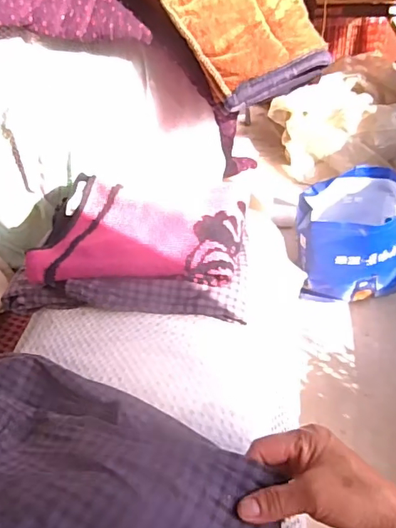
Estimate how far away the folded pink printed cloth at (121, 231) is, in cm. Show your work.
Opposite edges: (24, 257), (240, 260)
True span ≈ 28.4 cm
Span in the image = √((240 - 24)² + (260 - 257)²) = 216 px
Focal length ≈ 500 px
Depth = focal length × true span / span in the image = 500 × 28.4 / 216 = 65.7 cm
